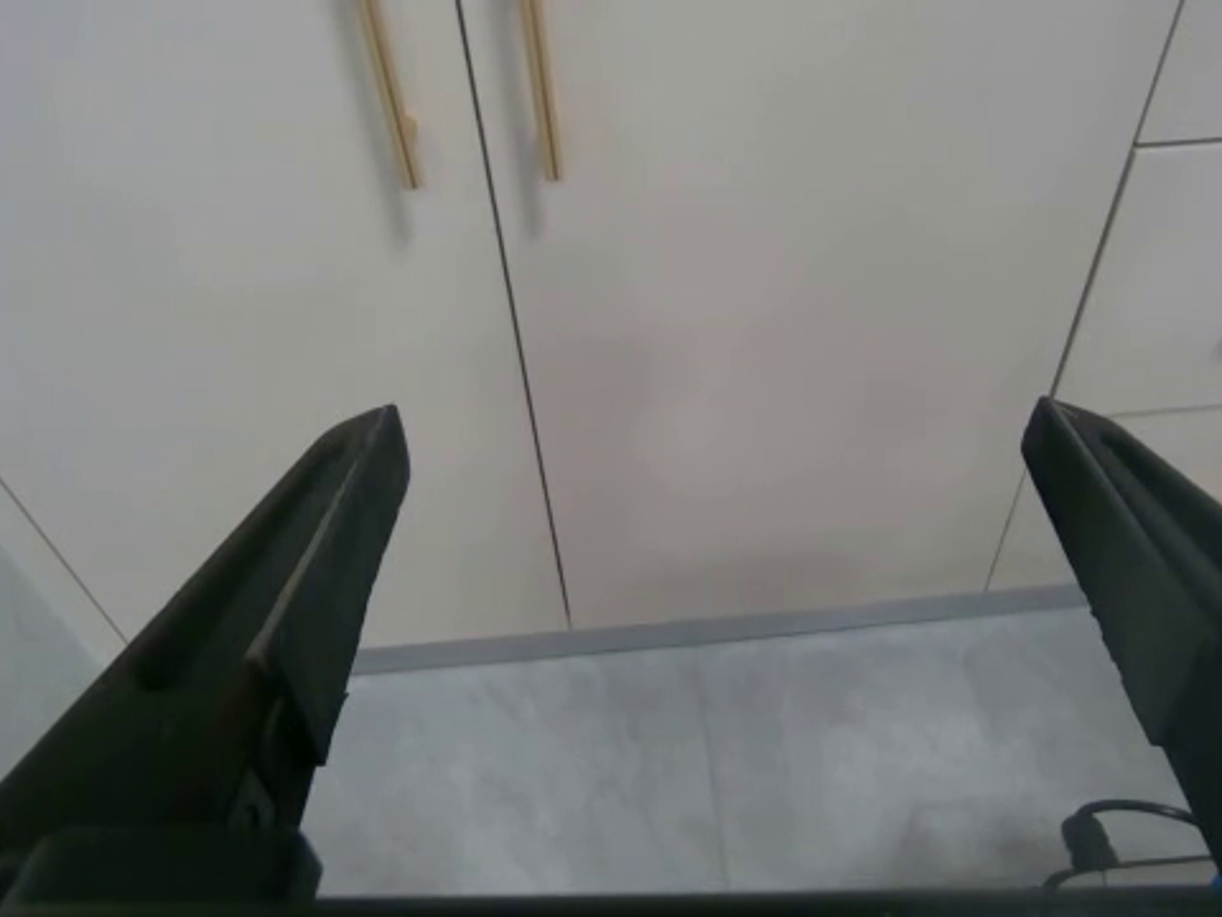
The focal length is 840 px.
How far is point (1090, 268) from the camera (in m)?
0.574
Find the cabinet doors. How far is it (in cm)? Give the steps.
Location: (767, 281)
Endpoints: (520, 313), (1070, 313)
Span in the image = 1070 - 520 = 550 px
Actual span ≈ 38.8 cm
Distance from the camera = focal length * actual span / span in the image = 840 * 38.8 / 550 = 59.3 cm
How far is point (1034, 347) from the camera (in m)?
0.613
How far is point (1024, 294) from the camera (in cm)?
58.1
